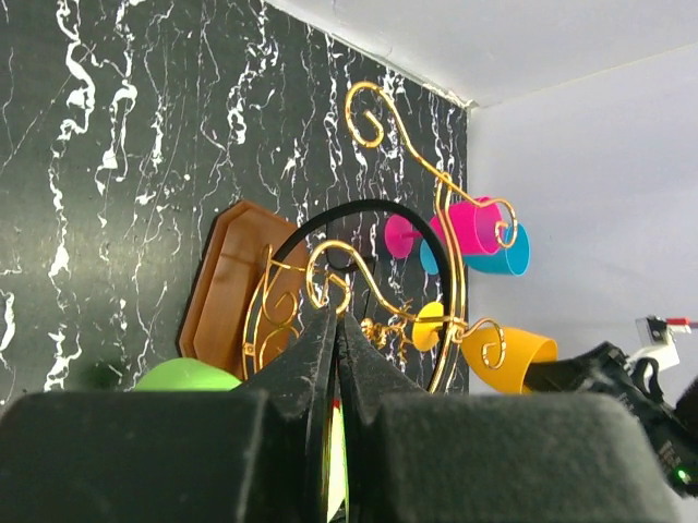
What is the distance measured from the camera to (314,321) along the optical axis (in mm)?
127

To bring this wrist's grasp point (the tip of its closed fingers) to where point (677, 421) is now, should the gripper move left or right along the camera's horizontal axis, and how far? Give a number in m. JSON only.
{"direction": "right", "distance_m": 0.318}

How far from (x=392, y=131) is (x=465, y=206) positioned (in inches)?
8.21

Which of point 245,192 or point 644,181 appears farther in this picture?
point 644,181

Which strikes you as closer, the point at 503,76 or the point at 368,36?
the point at 368,36

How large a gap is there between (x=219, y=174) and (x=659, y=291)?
2.244ft

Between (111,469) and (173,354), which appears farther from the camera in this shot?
(173,354)

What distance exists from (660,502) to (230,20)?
23.96 inches

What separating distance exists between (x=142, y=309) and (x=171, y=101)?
22.9 cm

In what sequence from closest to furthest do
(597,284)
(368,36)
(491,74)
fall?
(368,36) < (597,284) < (491,74)

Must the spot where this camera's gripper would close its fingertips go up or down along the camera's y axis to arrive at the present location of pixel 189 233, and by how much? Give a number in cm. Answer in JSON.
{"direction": "up", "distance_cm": 5.3}

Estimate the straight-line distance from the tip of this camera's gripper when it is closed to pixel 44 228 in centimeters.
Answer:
35.9

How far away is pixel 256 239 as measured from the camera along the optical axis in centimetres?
52.3

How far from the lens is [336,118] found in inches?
25.19

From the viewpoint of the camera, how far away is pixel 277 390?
0.079 m

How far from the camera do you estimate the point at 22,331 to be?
36.9 cm

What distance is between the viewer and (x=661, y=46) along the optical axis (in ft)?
2.269

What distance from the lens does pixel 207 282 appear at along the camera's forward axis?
479 millimetres

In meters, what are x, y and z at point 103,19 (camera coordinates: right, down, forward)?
(-0.239, -0.246, 0.423)

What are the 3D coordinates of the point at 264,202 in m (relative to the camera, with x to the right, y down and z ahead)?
(-0.098, -0.079, 0.546)

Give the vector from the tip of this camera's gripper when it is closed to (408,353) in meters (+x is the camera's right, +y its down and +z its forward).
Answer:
(0.117, 0.135, 0.585)

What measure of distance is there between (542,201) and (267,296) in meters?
0.582

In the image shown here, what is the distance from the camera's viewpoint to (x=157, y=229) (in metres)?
0.453

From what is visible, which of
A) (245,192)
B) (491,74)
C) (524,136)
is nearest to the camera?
(245,192)

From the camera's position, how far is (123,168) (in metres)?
0.432

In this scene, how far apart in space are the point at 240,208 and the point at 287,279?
10.7 centimetres

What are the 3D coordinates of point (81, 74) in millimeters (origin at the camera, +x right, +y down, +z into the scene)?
(-251, -183, 408)
